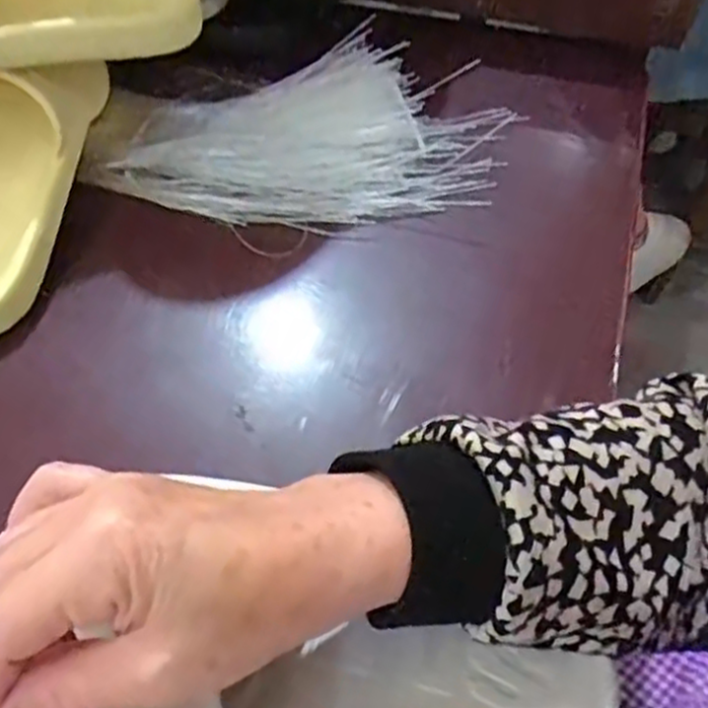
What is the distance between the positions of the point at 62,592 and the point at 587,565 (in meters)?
0.178

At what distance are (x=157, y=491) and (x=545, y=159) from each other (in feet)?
1.293

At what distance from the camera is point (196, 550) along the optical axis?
0.714ft

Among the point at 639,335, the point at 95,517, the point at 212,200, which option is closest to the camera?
the point at 95,517

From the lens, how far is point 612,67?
591mm

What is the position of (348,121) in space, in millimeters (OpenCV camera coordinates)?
(-4, -157, 506)

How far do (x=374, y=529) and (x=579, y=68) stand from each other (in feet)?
1.579

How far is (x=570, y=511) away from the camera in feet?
0.939

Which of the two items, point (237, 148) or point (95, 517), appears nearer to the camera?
point (95, 517)

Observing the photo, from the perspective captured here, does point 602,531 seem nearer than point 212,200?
Yes

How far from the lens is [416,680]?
0.995 ft

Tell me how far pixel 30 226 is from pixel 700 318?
1.296m

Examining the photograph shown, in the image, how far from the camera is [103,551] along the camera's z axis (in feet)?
0.681

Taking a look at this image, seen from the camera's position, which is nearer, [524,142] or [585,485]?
[585,485]

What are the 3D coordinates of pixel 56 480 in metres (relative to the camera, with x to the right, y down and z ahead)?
(-0.105, 0.045, 0.265)

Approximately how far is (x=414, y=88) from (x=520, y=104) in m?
0.081

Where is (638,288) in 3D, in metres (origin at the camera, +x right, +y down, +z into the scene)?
(0.523, -0.121, 1.377)

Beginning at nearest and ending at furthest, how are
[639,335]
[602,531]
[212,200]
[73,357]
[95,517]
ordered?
[95,517]
[602,531]
[73,357]
[212,200]
[639,335]

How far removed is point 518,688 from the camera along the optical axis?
30.3 centimetres

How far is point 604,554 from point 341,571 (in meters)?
0.109

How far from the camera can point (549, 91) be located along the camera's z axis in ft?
1.815

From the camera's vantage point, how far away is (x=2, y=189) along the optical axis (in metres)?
0.443

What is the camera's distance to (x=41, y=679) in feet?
0.723
